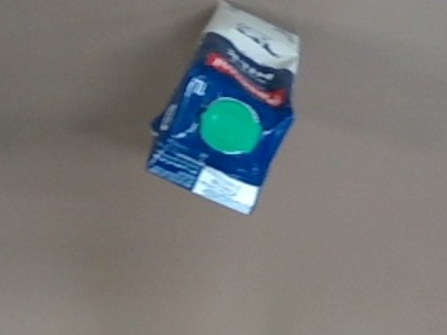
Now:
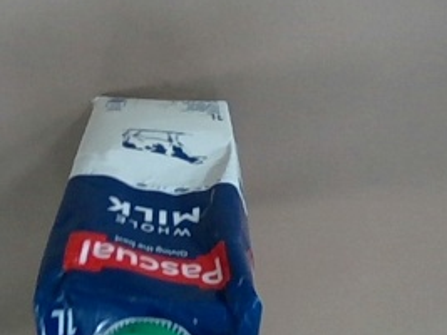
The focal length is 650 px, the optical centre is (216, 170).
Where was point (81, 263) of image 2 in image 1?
[214, 65]
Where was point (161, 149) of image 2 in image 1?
[257, 41]
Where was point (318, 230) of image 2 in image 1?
[319, 145]
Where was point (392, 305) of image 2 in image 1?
[344, 216]
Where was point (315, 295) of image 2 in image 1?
[298, 188]
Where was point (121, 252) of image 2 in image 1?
[233, 71]
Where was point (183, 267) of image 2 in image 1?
[260, 92]
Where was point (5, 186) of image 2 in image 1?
[140, 33]
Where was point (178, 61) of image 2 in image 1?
out of view
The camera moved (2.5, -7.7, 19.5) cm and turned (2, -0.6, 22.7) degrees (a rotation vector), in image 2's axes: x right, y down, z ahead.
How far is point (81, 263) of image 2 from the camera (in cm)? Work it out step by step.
Same point in image 1: (214, 65)
Lens distortion: small
Without the rotation = (214, 65) rotated by (-2, 0.6, -22.7) degrees = (185, 95)
Shift in y = 95 - 263 = -168 px
Pixels from centre = 95 - 170 = -75 px
Depth = (focal length × move down - pixels from centre × move ahead) / shift = (650 × (-7.7) - (-75) × 19.5) / (-168) = (-5005 - (-1462.5)) / (-168) = -3542.5 / (-168) = 21.1 cm
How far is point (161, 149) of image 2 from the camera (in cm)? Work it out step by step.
Same point in image 1: (257, 41)
Lens distortion: small
Without the rotation = (257, 41) rotated by (-2, 0.6, -22.7) degrees = (215, 57)
Shift in y = 57 - 149 = -92 px
Pixels from centre = 57 - 170 = -113 px
Depth = (focal length × move down - pixels from centre × move ahead) / shift = (650 × (-7.7) - (-113) × 19.5) / (-92) = (-5005 - (-2203.5)) / (-92) = -2801.5 / (-92) = 30.5 cm
